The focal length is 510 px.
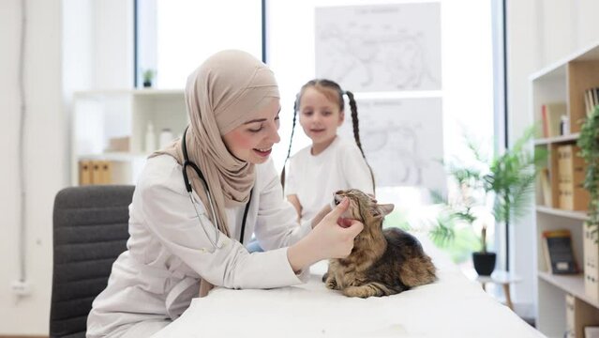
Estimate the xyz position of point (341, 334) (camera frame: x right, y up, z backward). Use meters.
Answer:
(0.07, -0.29, -0.91)

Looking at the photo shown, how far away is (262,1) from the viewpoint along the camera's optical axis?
4.60 meters

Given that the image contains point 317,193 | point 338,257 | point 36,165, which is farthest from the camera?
point 36,165

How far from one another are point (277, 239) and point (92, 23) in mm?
3699

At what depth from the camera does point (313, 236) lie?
1253 millimetres

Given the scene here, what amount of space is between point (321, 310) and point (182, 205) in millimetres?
483

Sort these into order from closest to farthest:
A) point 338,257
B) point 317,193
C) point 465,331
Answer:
point 465,331, point 338,257, point 317,193

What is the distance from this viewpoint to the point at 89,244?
6.24 feet

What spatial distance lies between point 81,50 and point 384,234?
3.83 m

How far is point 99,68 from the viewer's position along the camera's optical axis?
466 centimetres

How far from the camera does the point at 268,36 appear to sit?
463 centimetres

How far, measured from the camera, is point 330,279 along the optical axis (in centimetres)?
136

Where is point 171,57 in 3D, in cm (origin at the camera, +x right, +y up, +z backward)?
(-119, 103, -479)

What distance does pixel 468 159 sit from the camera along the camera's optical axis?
168 inches

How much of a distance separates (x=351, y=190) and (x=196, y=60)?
3708 mm

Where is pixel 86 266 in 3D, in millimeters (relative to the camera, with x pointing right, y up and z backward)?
(-779, -355, -1885)

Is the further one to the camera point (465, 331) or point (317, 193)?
point (317, 193)

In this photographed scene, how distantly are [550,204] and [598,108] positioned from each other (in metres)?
1.22

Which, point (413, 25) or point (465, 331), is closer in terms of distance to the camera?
point (465, 331)

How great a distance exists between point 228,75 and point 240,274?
20.9 inches

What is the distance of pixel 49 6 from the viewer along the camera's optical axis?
161 inches

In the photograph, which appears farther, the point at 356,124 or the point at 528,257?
the point at 528,257

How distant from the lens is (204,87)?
142 centimetres
